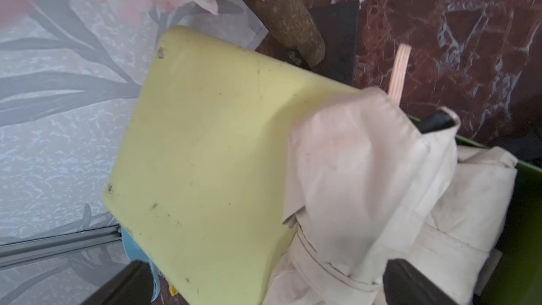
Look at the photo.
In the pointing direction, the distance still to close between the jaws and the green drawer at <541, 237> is 4 centimeters.
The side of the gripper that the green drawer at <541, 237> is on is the right.
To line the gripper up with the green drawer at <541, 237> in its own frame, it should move 16 centimeters right and 2 centimeters down.
